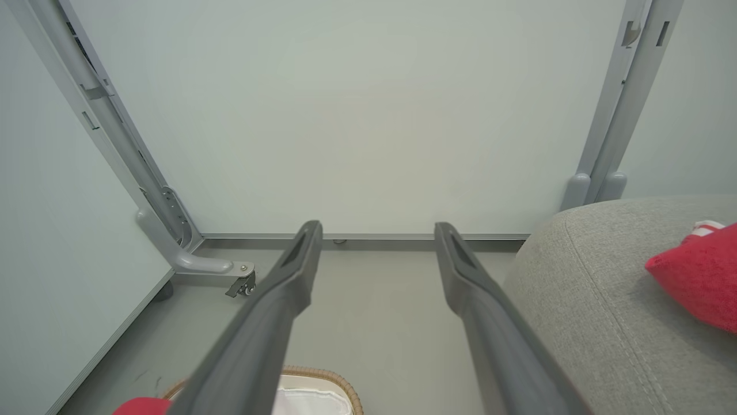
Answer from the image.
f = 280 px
| more distant of the point at <274, 368> / the point at <603, 41> | point at <603, 41> |
| viewer distance to the point at <318, 307> (millimetres) | 653 |
| the point at <611, 247> camera range (millimetres) | 265 |
